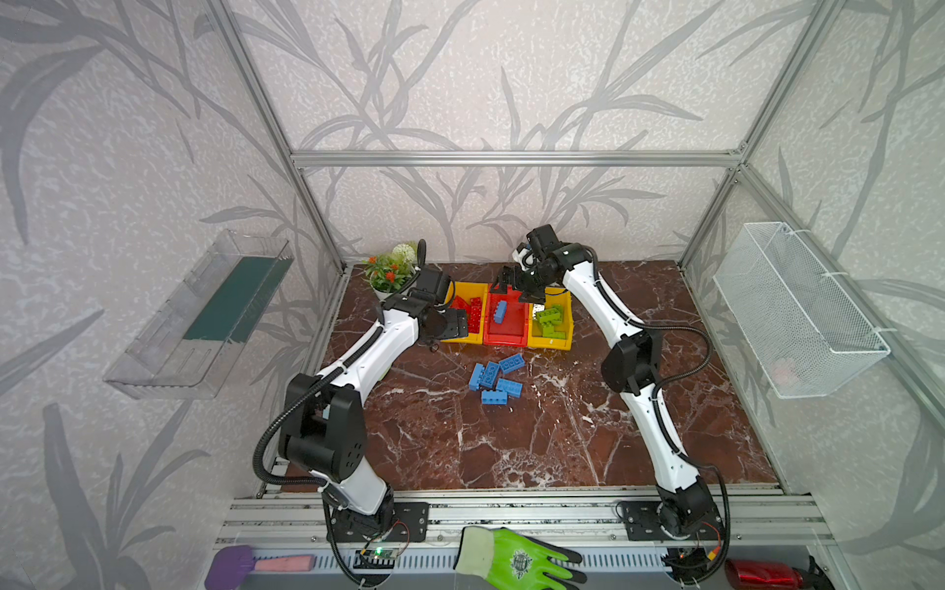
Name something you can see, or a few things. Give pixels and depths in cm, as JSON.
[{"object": "blue lego brick", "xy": [478, 368], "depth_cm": 95.1}, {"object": "green lego brick", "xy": [549, 332], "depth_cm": 102.8}, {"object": "blue lego brick", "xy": [514, 389], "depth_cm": 93.2}, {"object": "blue lego brick tilted", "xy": [487, 378], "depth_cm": 94.4}, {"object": "blue lego brick", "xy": [494, 397], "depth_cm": 90.6}, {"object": "green lego brick", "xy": [550, 317], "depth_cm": 104.3}]
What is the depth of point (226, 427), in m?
0.77
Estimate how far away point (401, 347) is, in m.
0.59
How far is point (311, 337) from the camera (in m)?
1.10
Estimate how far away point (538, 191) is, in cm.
106.7
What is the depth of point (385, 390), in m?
0.94
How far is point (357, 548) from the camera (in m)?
0.72
